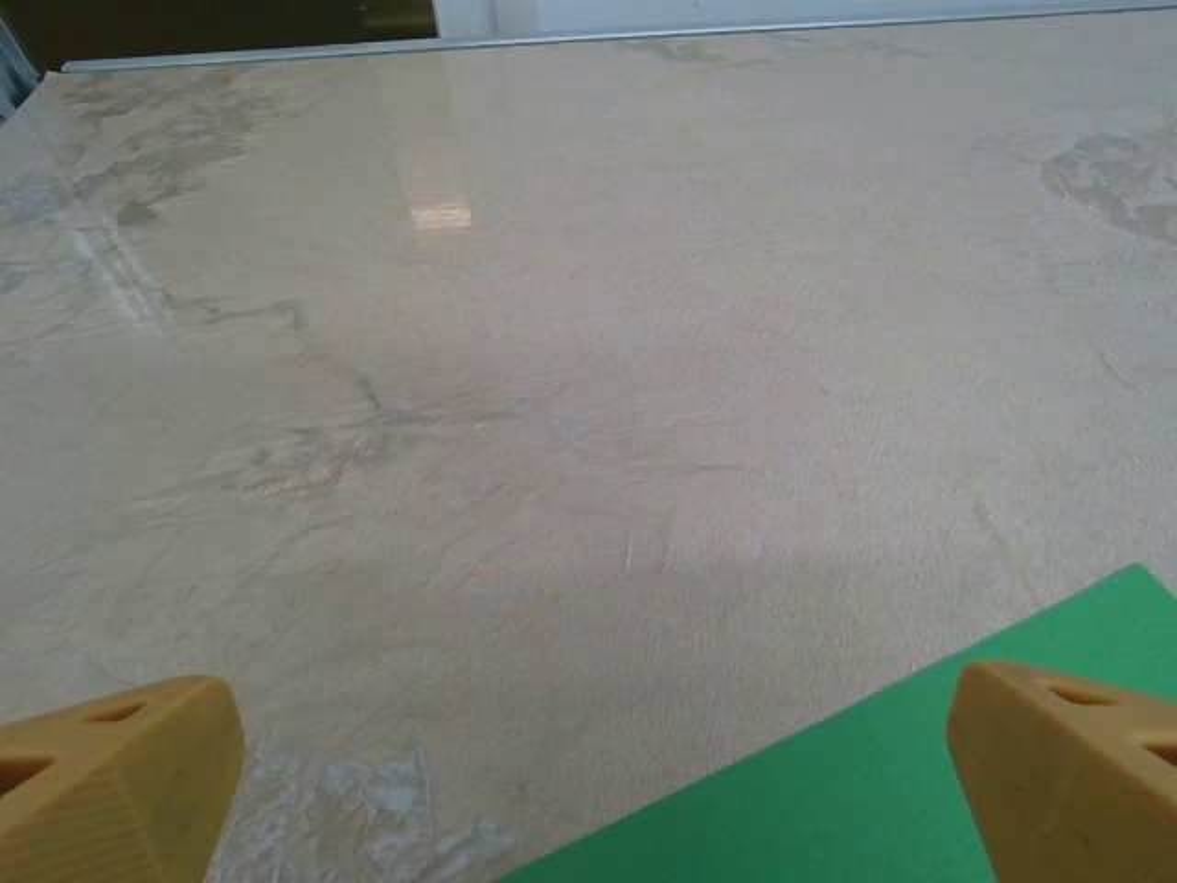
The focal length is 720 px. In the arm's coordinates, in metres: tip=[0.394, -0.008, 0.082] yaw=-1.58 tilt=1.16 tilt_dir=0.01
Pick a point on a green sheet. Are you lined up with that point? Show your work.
Green sheet: at (920, 791)
Where the gripper would land if it went straight down: (596, 817)
Offset right in the image ≈ 0.066 m
Offset up in the image ≈ 0.005 m
Image right, in the arm's axes = (cos(yaw), sin(yaw)) = (cos(-1.58), sin(-1.58)) = (-0.009, -1.000)
Image up, in the arm's axes = (-sin(yaw), cos(yaw)) = (1.000, -0.009)
Move = offset right · image right + offset up · image up = 0.066 · (-0.009, -1.000) + 0.005 · (1.000, -0.009) = (0.004, -0.066) m
Target = tip + move = (0.394, -0.008) + (0.004, -0.066) = (0.398, -0.074) m
Length of the move = √(0.004² + (-0.066)²) = 0.066 m
Lined up (within 0.02 m)? 0.066 ≥ 0.02, so no
